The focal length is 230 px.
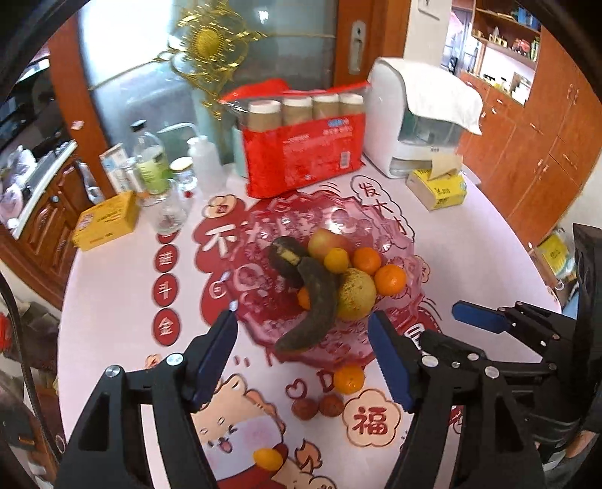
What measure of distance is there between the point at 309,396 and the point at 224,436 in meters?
0.130

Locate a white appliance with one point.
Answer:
(414,117)

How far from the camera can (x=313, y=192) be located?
487mm

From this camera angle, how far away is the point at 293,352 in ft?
0.736

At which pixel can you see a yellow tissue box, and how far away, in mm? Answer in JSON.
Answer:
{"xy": [438, 188], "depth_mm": 439}

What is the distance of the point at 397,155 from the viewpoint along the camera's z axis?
45.3 centimetres

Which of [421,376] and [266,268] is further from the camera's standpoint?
[266,268]

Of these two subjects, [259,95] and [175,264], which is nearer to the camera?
[259,95]

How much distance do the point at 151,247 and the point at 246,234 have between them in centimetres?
22.7

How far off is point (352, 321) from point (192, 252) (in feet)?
0.973

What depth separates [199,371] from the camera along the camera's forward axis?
7.2cm

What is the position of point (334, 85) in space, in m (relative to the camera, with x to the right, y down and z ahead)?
(0.088, -0.430, 0.467)

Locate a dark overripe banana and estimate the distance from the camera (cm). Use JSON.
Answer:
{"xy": [316, 305], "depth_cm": 26.3}

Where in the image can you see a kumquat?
(268,460)

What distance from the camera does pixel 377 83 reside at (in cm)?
38.7

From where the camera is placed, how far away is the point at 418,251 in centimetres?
40.2

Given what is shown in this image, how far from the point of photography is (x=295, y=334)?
0.232 meters

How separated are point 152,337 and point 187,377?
1.010 feet

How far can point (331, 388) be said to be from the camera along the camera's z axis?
0.270 metres

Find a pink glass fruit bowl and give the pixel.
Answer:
(399,241)

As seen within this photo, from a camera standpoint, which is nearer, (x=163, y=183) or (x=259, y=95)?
(x=259, y=95)

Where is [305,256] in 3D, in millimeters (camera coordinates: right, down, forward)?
(8, 2, 310)
